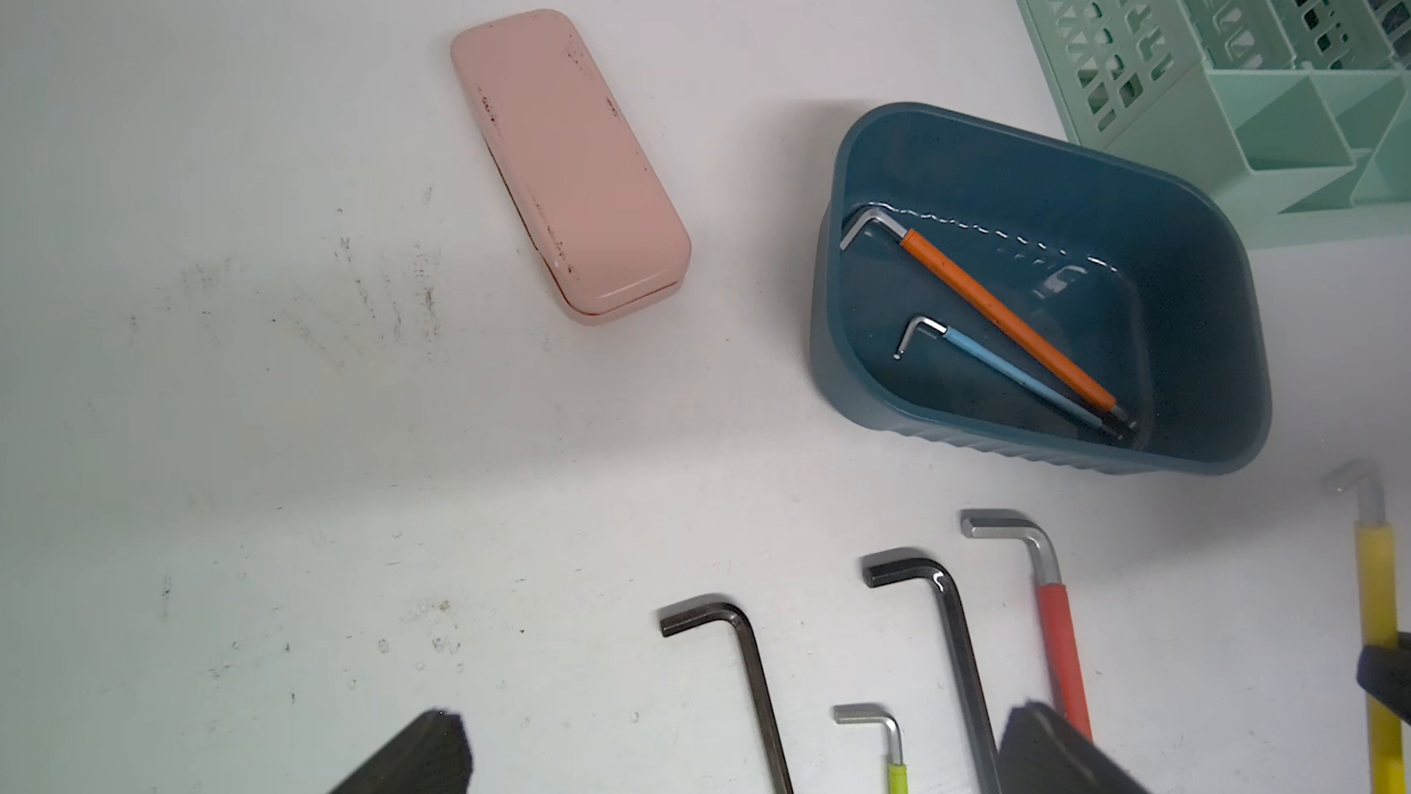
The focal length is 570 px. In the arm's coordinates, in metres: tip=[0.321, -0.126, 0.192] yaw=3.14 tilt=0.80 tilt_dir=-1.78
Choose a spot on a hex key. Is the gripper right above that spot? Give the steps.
Hex key: at (717, 610)
Spot straight below the gripper: (660, 650)
Error right in the image ≈ 0.026 m
Error up in the image ≈ 0.017 m
Image right, in the arm's axes = (cos(yaw), sin(yaw)) = (cos(3.14), sin(3.14)) = (-1.000, 0.002)
Image up, in the arm's axes = (-sin(yaw), cos(yaw)) = (-0.002, -1.000)
Move = error right × image right + error up × image up = 0.026 × (-1.000, 0.002) + 0.017 × (-0.002, -1.000) = (-0.026, -0.017) m
Goal = tip + move = (0.321, -0.126) + (-0.026, -0.017) = (0.295, -0.143) m
Distance to move = √((-0.026)² + (-0.017)²) = 0.031 m
Lined up (within 0.02 m)? 0.031 ≥ 0.02, so no
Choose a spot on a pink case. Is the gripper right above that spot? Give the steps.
Pink case: at (605, 227)
Spot straight below the gripper: (660, 650)
Error right in the image ≈ -0.036 m
Error up in the image ≈ 0.190 m
Image right, in the arm's axes = (cos(yaw), sin(yaw)) = (cos(3.14), sin(3.14)) = (-1.000, 0.002)
Image up, in the arm's axes = (-sin(yaw), cos(yaw)) = (-0.002, -1.000)
Move = error right × image right + error up × image up = -0.036 × (-1.000, 0.002) + 0.190 × (-0.002, -1.000) = (0.036, -0.190) m
Goal = tip + move = (0.321, -0.126) + (0.036, -0.190) = (0.357, -0.316) m
Distance to move = √(0.036² + (-0.190)²) = 0.193 m
Lined up (within 0.02 m)? 0.193 ≥ 0.02, so no
